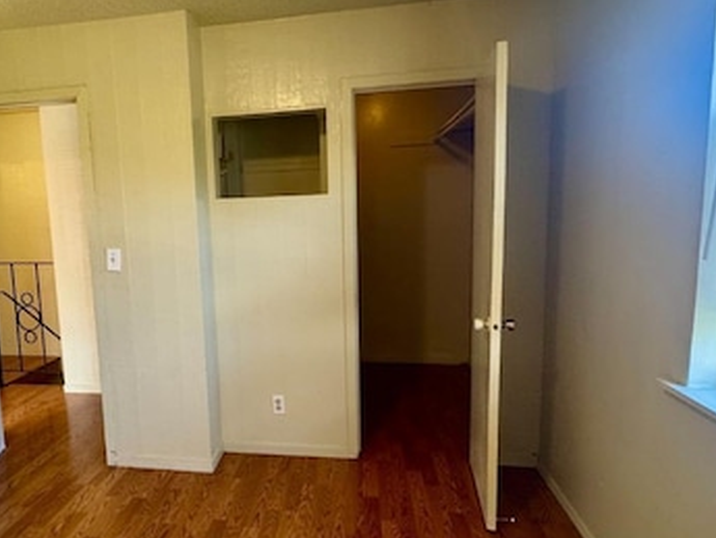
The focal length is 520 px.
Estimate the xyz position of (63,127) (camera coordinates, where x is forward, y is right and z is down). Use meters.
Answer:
(3.63, -2.26, -1.07)

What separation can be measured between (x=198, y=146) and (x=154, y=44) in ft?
1.71

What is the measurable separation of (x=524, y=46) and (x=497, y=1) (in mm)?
249

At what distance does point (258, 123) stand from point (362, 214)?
1774 millimetres

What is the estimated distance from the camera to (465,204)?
15.8ft

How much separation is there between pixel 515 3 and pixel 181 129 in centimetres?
168

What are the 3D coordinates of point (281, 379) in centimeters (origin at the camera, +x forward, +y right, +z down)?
(287, -46, 63)

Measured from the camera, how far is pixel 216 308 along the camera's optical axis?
9.23 feet

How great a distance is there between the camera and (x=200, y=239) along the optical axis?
2593 millimetres

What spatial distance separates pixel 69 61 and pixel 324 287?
1763 millimetres

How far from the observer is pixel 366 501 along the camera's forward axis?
2466 millimetres

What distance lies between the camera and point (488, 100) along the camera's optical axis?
7.90 ft

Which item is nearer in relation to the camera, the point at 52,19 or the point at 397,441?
the point at 52,19

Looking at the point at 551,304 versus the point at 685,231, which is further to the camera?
the point at 551,304

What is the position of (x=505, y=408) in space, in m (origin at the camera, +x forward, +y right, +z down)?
(2.87, 0.71, 0.73)

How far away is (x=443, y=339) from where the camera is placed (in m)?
4.92

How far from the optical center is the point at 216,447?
2774 mm

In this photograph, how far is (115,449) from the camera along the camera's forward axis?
105 inches

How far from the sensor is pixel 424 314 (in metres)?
4.91

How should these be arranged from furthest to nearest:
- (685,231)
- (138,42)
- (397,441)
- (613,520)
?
(397,441) > (138,42) > (613,520) > (685,231)

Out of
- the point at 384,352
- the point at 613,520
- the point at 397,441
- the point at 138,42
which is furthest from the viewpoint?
the point at 384,352

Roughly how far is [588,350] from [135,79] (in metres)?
2.38

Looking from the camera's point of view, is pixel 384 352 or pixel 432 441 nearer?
pixel 432 441
